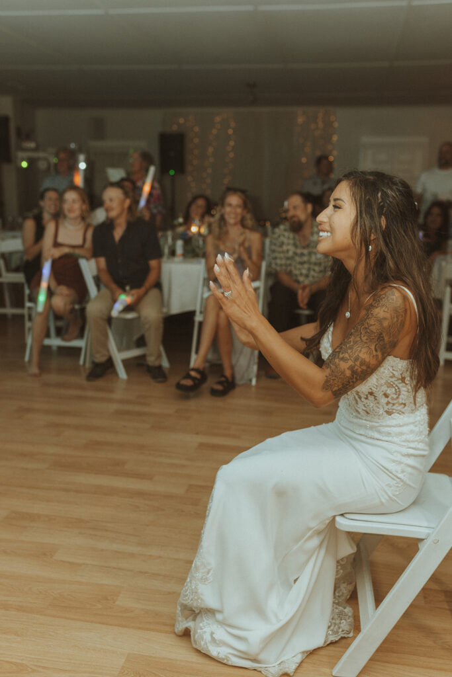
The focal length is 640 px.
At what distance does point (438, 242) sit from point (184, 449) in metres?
4.15

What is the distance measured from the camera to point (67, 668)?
1587mm

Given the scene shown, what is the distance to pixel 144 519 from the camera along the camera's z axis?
2.38m

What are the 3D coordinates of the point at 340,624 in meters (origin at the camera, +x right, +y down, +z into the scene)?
(0.31, 0.79, 1.75)

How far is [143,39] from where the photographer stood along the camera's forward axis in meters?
5.53

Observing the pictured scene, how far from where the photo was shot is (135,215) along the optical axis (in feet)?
15.0

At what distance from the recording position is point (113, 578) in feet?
6.56

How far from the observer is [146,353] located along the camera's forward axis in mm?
4359

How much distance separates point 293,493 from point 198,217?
4.99 meters

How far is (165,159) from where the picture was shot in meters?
10.6

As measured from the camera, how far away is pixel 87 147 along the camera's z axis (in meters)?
11.0

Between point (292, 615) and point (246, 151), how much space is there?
32.7 feet

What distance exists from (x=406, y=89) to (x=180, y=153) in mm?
3972

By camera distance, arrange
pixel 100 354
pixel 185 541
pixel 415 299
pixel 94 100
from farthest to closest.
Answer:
pixel 94 100 → pixel 100 354 → pixel 185 541 → pixel 415 299

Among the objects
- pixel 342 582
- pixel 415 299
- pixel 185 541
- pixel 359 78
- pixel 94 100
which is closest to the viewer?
pixel 415 299

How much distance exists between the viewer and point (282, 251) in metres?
4.66

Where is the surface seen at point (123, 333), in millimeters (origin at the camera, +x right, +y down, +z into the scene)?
(-756, -37, 4691)

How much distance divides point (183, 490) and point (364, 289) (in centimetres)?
132

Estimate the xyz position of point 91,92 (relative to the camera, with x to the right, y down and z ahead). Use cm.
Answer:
(-182, -334, 863)

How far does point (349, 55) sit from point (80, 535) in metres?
5.29

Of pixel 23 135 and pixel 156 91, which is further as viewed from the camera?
pixel 23 135

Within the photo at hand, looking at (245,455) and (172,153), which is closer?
(245,455)

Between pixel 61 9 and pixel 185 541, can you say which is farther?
pixel 61 9
